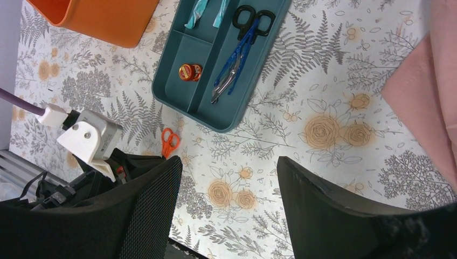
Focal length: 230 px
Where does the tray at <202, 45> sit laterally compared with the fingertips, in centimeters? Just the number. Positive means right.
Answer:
-4.3
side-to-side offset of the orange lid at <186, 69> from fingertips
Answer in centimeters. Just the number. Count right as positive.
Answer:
-6.7
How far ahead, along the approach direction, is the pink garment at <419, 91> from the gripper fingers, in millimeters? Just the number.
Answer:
107
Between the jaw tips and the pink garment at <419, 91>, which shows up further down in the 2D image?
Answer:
the jaw tips
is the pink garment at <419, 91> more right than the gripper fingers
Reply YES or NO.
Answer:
YES
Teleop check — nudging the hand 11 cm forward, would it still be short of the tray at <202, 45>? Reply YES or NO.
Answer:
YES
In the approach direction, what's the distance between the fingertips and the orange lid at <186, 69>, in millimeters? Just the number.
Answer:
216
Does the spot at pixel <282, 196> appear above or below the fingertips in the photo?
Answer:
below
